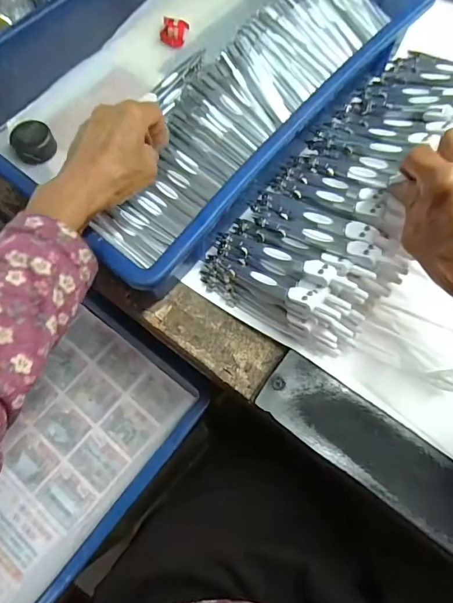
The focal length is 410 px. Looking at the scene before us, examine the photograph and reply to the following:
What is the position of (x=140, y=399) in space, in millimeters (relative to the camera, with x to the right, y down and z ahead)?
(-103, 118, 497)

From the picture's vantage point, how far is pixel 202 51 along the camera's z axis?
0.465m

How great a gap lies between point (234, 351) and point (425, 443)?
0.522ft

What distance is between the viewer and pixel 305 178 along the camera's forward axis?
0.366 m

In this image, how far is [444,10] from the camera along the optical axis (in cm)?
51.4

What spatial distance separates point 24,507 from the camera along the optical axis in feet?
1.505

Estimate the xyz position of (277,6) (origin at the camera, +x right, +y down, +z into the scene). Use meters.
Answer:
(0.052, -0.296, 0.413)

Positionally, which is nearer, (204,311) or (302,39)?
(204,311)

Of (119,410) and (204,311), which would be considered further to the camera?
(119,410)

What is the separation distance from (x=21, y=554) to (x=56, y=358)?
213mm

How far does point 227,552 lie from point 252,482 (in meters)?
0.063

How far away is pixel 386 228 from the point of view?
313mm

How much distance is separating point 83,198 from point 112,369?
299 mm

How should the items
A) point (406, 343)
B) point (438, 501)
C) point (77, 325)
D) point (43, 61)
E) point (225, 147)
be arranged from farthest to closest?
1. point (77, 325)
2. point (43, 61)
3. point (225, 147)
4. point (406, 343)
5. point (438, 501)

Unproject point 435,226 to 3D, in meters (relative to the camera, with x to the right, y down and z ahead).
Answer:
(0.122, -0.044, 0.241)

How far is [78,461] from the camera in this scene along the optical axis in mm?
473

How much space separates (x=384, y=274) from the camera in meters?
0.321

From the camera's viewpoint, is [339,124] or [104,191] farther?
[339,124]

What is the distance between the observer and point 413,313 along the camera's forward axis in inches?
13.74

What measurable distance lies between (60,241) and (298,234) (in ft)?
0.577

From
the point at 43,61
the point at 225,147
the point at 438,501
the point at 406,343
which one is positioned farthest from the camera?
the point at 43,61

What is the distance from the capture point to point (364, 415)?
1.030 ft

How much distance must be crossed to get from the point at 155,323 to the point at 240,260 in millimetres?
90
